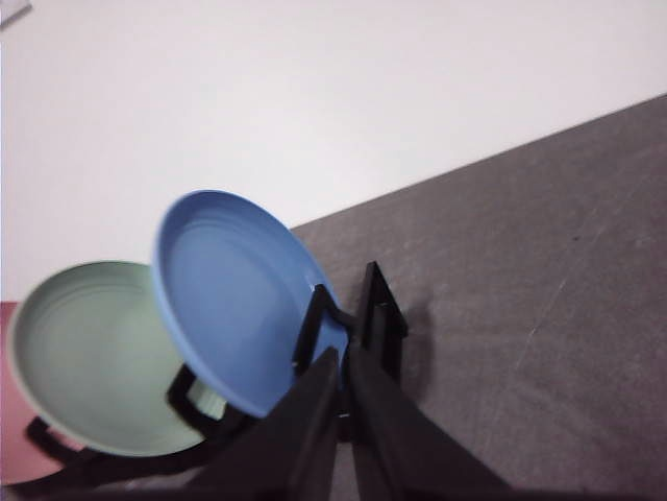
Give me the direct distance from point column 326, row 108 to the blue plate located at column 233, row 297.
~419 mm
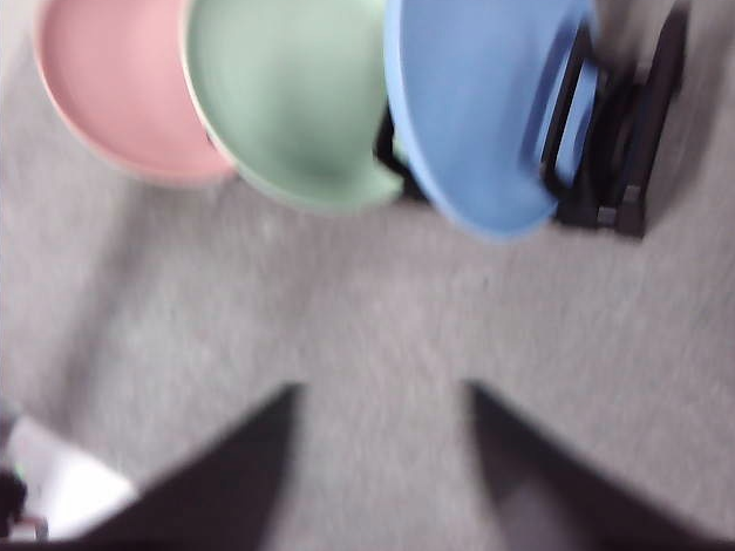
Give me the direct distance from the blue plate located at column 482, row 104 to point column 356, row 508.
~282 mm
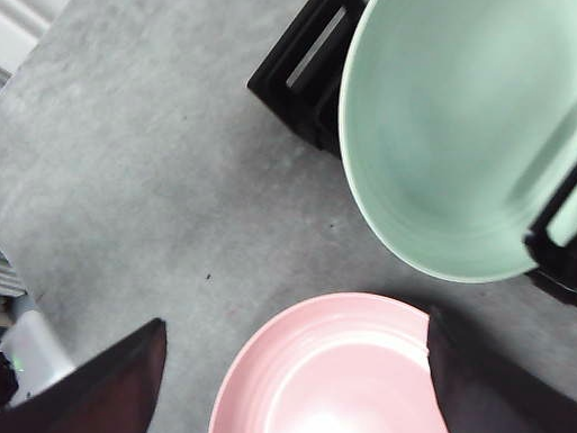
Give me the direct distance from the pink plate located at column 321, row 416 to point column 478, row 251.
~159 mm
